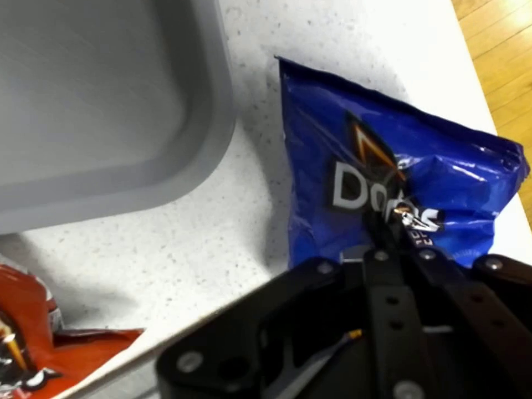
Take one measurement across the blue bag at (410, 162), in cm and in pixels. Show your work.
Real span ≈ 9.3 cm
Endpoints: (290, 162), (526, 162)
Span in the image = 526 - 290 = 236 px
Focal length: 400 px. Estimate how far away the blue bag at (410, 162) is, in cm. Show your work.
Distance = focal length × real span / span in the image = 400 × 9.3 / 236 = 15.8 cm
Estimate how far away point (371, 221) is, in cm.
15.7
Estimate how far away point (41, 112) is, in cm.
18.5
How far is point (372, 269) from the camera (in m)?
0.116
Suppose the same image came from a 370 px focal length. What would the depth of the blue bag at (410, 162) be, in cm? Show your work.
Distance = focal length × real span / span in the image = 370 × 9.3 / 236 = 14.6 cm
